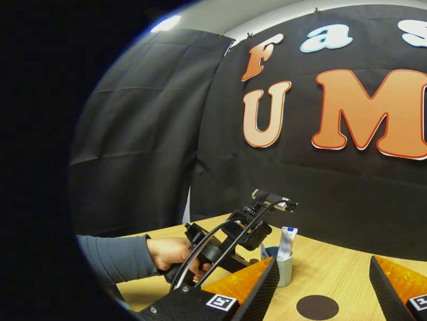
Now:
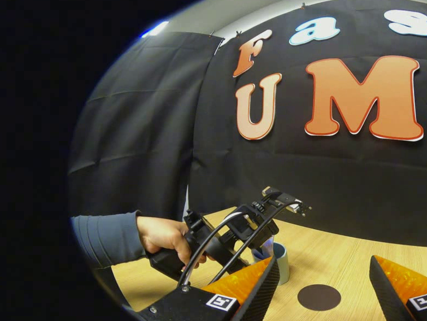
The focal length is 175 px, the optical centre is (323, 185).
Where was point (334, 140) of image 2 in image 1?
[340, 154]
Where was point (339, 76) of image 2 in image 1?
[349, 89]
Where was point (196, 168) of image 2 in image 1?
[200, 171]
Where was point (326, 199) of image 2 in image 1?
[329, 212]
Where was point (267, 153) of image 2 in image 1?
[273, 162]
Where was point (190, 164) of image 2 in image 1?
[194, 167]
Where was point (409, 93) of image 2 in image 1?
[419, 110]
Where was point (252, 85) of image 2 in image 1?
[260, 91]
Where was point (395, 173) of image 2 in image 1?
[399, 190]
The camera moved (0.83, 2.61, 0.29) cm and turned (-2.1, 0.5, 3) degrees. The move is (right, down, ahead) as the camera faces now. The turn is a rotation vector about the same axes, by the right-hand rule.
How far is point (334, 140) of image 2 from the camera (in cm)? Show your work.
In image 1: (340, 154)
Lens distortion: too large to triangulate
Estimated depth ≈ 51.2 cm
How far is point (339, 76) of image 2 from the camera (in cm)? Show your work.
In image 1: (349, 89)
Lens distortion: too large to triangulate
Estimated depth ≈ 43.6 cm
